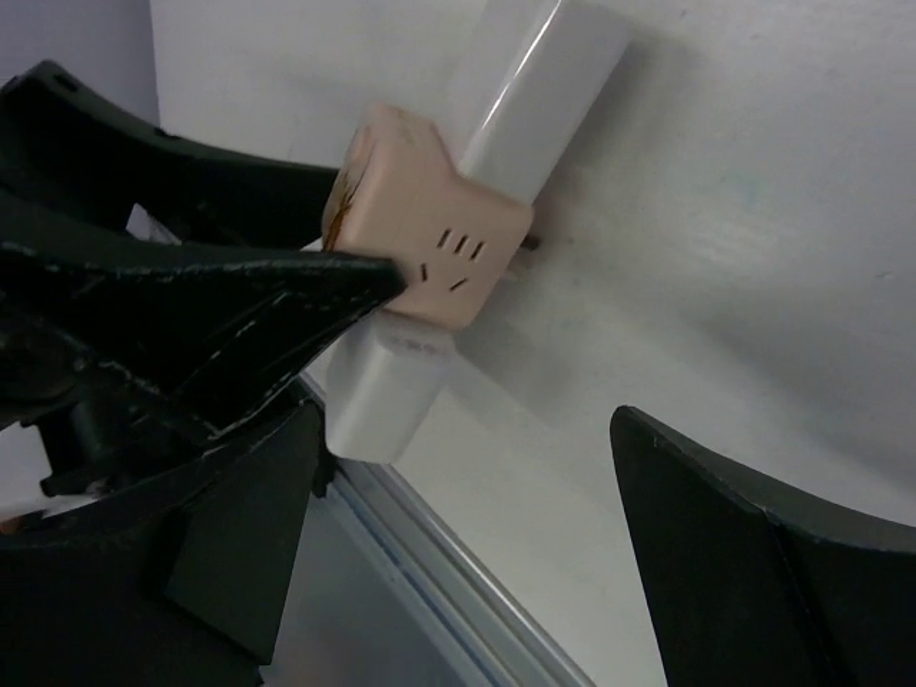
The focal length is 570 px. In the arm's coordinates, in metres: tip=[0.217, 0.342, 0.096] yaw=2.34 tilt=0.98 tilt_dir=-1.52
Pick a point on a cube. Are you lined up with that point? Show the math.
Cube: at (430, 229)
Going straight down, the gripper lands at: (643, 356)
Error right in the image ≈ -0.040 m
Error up in the image ≈ 0.046 m
Image right, in the arm's axes = (cos(yaw), sin(yaw)) = (cos(2.34), sin(2.34)) = (-0.696, 0.718)
Image up, in the arm's axes = (-sin(yaw), cos(yaw)) = (-0.718, -0.696)
Move = error right × image right + error up × image up = -0.040 × (-0.696, 0.718) + 0.046 × (-0.718, -0.696) = (-0.005, -0.061) m
Target = tip + move = (0.217, 0.342) + (-0.005, -0.061) = (0.212, 0.281) m
Length of the move = √((-0.005)² + (-0.061)²) = 0.061 m
Lined up (within 0.02 m)? 0.061 ≥ 0.02, so no
